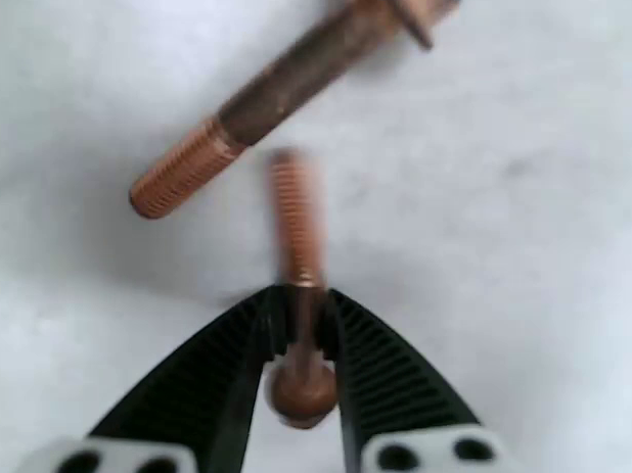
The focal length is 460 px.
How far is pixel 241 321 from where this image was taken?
0.382 feet

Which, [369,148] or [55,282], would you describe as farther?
[55,282]

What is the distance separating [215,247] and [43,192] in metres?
0.05

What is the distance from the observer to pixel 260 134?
0.11m

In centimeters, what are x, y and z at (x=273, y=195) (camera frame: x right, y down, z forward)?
(-1.1, -1.1, 12.3)

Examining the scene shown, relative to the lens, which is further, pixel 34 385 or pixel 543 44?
pixel 34 385

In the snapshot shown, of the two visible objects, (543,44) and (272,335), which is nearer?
(543,44)

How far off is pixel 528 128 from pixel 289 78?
0.184 ft

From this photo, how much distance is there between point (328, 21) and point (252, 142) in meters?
0.03

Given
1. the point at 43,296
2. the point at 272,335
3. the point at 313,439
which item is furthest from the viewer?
the point at 313,439

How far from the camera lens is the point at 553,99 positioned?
4.11 inches

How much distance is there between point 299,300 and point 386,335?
2.8 cm

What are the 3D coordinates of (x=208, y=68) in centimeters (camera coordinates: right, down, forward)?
(-2.5, -4.0, 10.9)

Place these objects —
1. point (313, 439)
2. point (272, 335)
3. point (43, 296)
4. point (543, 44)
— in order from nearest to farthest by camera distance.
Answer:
point (543, 44)
point (272, 335)
point (43, 296)
point (313, 439)

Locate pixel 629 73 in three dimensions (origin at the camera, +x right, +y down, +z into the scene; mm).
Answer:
(68, -35, 100)

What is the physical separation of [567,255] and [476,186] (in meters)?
0.03

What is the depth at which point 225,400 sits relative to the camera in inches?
3.59

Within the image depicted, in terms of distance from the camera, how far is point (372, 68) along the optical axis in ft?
0.35

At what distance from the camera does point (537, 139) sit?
10.9cm

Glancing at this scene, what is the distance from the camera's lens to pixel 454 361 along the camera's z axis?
0.14 meters

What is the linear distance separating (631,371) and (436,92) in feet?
0.34

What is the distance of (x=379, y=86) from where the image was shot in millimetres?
108

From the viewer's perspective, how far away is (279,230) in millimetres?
127
